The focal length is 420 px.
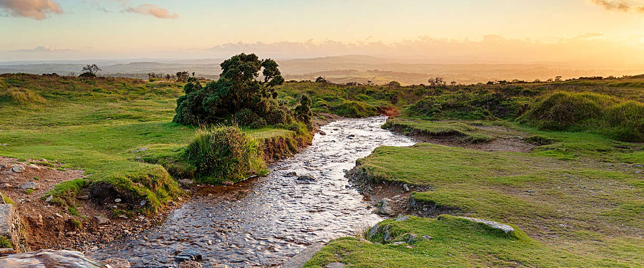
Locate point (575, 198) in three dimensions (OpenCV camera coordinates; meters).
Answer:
(6.86, 1.83, 12.64)

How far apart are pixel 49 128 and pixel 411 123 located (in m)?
24.1

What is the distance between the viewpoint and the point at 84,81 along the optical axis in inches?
1747

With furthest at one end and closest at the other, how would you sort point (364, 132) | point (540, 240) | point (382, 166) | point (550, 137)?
point (364, 132), point (550, 137), point (382, 166), point (540, 240)

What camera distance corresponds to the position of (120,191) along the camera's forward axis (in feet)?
38.4

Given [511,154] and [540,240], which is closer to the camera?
[540,240]

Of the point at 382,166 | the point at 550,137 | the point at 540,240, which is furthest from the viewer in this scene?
the point at 550,137

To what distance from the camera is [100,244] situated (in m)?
9.51

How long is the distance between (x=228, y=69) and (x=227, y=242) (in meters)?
16.2

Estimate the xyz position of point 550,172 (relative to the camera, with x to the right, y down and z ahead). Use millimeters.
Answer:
(7839, 1382, 15958)

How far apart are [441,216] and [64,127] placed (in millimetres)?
22423

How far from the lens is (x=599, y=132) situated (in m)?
24.9

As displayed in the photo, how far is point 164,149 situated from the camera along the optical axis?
16.9 m

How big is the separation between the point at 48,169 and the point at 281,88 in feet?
153

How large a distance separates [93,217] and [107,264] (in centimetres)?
272

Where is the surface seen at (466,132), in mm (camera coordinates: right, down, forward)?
(8532, -41, 27020)

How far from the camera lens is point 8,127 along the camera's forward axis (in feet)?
73.8

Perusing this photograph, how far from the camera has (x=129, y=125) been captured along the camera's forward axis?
23731 millimetres

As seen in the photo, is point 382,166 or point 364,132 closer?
point 382,166

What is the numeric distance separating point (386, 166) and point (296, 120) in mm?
11977

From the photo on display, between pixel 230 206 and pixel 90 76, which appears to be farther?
pixel 90 76

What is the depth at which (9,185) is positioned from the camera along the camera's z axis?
10.6 m

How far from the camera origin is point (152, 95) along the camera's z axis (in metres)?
40.3
